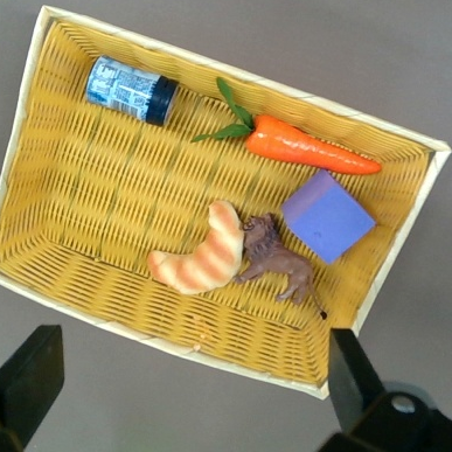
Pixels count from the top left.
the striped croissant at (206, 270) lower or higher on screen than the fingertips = higher
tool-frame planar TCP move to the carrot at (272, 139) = 54 millimetres to the right and 60 millimetres up
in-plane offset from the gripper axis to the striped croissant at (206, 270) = 12 millimetres to the left and 77 millimetres down
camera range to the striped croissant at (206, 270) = 474 millimetres
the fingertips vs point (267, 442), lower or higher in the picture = higher
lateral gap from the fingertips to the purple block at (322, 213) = 100 millimetres to the right
